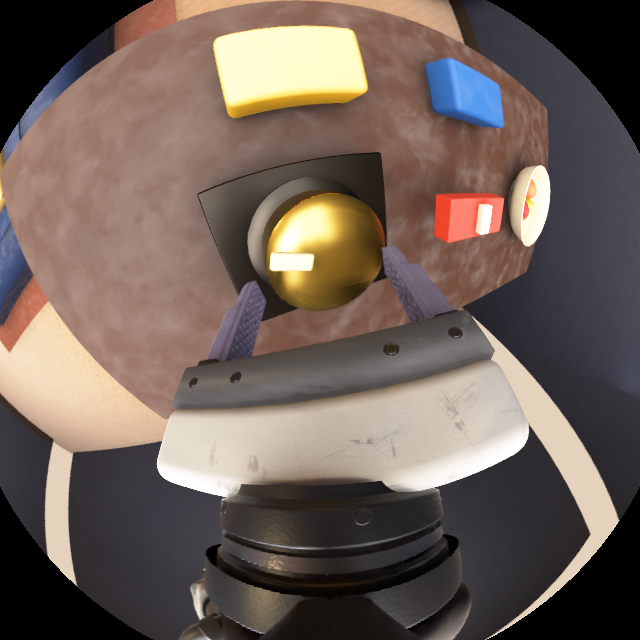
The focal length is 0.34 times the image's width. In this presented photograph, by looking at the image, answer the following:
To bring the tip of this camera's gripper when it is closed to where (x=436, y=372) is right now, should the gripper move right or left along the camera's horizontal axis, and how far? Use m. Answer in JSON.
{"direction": "right", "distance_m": 0.031}

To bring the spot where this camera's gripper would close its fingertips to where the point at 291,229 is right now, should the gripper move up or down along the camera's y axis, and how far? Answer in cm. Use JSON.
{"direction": "up", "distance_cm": 2.3}

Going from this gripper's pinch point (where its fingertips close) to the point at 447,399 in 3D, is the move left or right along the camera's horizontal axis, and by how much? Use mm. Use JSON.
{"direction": "right", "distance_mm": 30}

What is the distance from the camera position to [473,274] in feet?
1.240

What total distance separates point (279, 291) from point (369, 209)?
8.5 cm

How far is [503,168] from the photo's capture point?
0.233m

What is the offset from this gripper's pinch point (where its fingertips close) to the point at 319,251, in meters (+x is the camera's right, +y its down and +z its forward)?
(0.000, -0.012, -0.015)

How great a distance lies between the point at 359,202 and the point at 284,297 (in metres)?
0.085

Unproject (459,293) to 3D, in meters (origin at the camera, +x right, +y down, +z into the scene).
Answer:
(0.299, -0.057, 0.398)

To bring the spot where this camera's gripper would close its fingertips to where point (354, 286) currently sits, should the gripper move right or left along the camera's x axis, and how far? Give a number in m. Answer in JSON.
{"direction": "right", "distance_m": 0.026}

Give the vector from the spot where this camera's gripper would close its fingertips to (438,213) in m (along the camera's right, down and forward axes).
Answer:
(0.127, -0.082, 0.040)

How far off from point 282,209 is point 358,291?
83mm

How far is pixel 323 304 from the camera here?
0.532ft

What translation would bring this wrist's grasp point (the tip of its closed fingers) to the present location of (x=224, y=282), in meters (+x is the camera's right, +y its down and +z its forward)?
(-0.110, -0.012, 0.081)

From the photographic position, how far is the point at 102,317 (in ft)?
0.606

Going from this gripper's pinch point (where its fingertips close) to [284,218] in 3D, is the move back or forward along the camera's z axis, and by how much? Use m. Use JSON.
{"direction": "back", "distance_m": 0.029}

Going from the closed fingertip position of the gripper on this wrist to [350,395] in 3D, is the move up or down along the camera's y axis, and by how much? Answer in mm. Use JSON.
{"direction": "down", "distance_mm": 51}

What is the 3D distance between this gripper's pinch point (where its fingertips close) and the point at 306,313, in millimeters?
151

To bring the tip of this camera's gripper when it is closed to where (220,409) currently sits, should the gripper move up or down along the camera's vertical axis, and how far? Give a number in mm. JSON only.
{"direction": "down", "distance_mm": 60}

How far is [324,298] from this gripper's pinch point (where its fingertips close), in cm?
1.9
